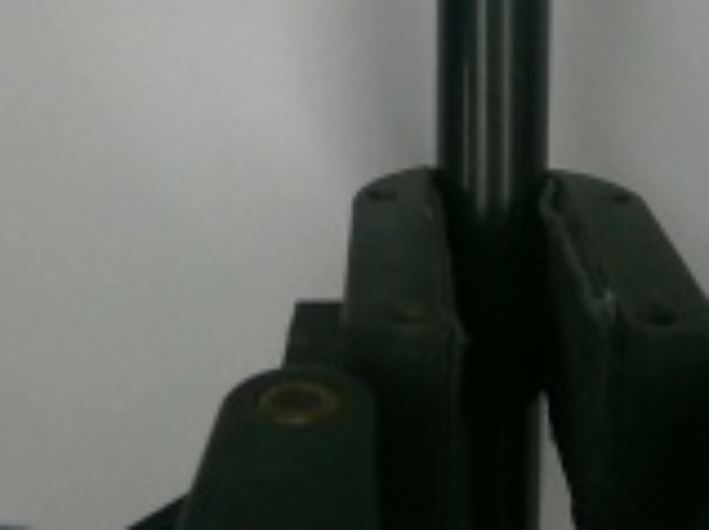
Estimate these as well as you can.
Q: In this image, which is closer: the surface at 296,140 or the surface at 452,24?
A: The surface at 452,24.
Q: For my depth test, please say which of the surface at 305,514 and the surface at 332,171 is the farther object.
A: The surface at 332,171.
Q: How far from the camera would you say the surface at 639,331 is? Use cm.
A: 6.9cm.
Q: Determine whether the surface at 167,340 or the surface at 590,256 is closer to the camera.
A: The surface at 590,256.
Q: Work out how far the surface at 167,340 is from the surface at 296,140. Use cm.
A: 3.2cm.
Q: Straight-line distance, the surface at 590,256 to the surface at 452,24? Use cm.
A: 2.4cm.
